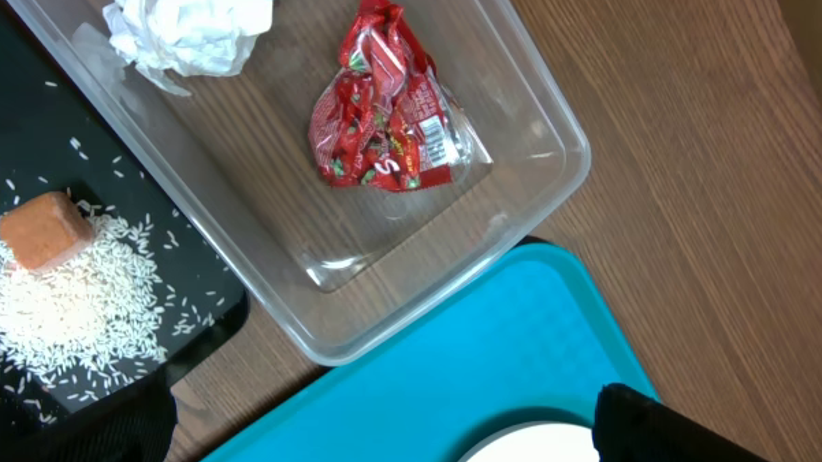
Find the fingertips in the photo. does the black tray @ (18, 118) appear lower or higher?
higher
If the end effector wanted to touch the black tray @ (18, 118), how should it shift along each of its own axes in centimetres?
left: 22.7 cm, up: 2.2 cm, forward: 20.7 cm
